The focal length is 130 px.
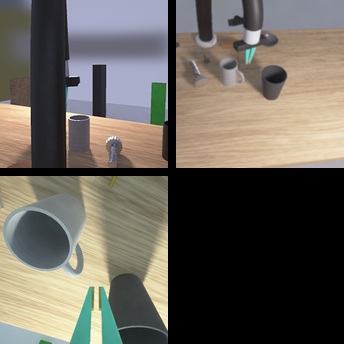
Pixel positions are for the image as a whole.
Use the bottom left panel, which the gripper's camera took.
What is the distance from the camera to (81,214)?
0.175m

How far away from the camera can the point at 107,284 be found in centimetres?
27.2

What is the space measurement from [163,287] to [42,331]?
347mm

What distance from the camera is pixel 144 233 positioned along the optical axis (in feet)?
0.673

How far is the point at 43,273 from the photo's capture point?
280 millimetres

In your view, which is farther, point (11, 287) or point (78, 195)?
point (11, 287)

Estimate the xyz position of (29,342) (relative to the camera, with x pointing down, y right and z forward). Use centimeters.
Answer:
(125.8, -82.7, 214.1)

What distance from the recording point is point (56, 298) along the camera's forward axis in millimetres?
315

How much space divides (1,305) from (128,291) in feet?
1.057

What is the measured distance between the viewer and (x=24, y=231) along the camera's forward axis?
0.161 meters

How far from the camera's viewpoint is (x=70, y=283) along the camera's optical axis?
11.20 inches

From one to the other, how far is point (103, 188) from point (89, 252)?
10.3 centimetres

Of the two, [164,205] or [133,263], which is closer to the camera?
[164,205]

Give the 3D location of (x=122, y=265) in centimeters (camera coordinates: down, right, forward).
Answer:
(1.1, 7.1, 24.3)

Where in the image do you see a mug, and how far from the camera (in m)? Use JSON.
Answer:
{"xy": [46, 234], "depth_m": 0.202}

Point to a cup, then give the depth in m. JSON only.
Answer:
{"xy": [136, 314], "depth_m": 0.163}

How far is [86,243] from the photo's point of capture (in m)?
0.230

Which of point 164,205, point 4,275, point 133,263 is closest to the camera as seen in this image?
point 164,205

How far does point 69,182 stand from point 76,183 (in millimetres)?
10
